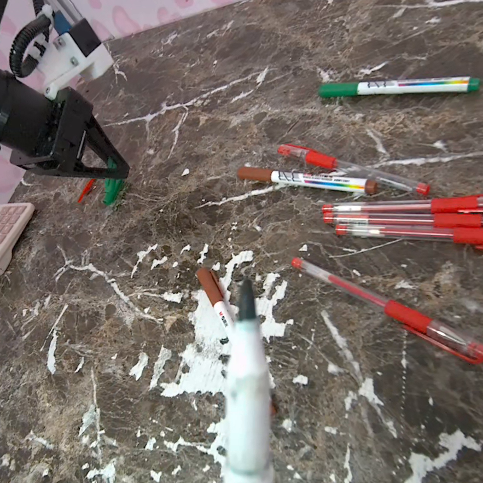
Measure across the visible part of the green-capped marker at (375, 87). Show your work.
Actual size ≈ 14.0 cm
Edge pixels: (318, 89), (479, 84)
Size in pixels = √((479 − 318)² + (89 − 84)²) = 161 px
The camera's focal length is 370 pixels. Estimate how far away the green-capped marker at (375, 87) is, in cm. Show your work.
Depth = focal length × actual size ÷ size in pixels = 370 × 14.0 ÷ 161 = 32.2 cm
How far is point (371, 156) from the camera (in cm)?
32.5
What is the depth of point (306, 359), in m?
0.28
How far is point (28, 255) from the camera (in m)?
0.52
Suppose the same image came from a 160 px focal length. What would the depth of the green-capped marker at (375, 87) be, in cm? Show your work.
Depth = focal length × actual size ÷ size in pixels = 160 × 14.0 ÷ 161 = 13.9 cm
